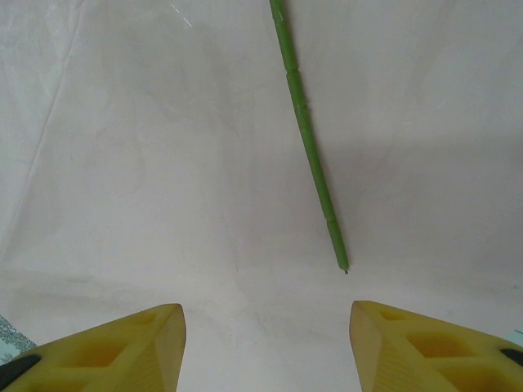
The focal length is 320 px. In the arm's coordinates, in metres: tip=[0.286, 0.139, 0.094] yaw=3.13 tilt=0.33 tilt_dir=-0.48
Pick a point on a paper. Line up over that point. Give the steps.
Paper: pixel (148, 163)
Where the gripper would land: (310, 218)
Gap right in the image ≈ -0.094 m
Gap up in the image ≈ 0.027 m
Image right, in the arm's axes = (cos(yaw), sin(yaw)) = (cos(3.13), sin(3.13)) = (-1.000, 0.012)
Image up, in the arm's axes = (-sin(yaw), cos(yaw)) = (-0.012, -1.000)
Move = gap right × image right + gap up × image up = -0.094 × (-1.000, 0.012) + 0.027 × (-0.012, -1.000) = (0.094, -0.028) m
Goal = tip + move = (0.286, 0.139) + (0.094, -0.028) = (0.380, 0.111) m
Distance to move = √(0.094² + (-0.028)²) = 0.098 m
Lined up already (within 0.02 m)? 0.098 ≥ 0.02, so no
